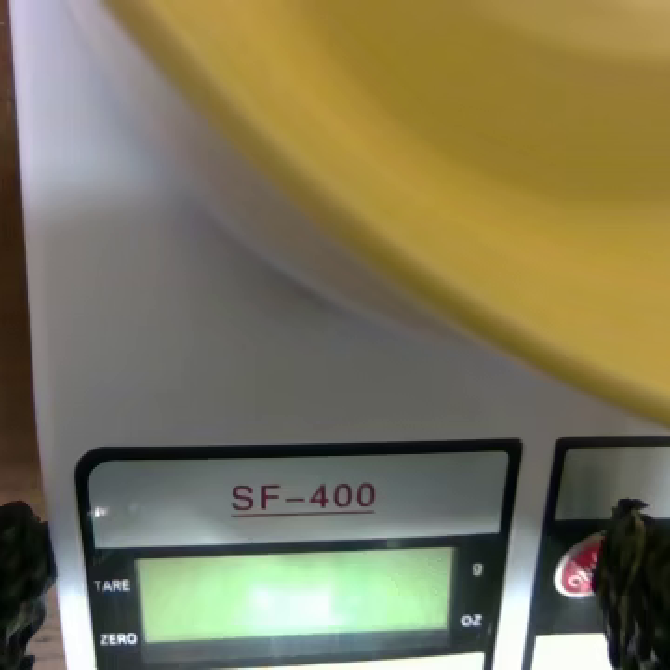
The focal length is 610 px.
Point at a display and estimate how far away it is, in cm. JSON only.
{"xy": [313, 592], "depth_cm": 9.9}
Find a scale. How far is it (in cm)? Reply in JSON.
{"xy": [334, 484], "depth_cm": 9.3}
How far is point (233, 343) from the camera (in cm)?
8.6
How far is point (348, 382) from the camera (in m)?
0.089
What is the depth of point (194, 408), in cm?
8.8
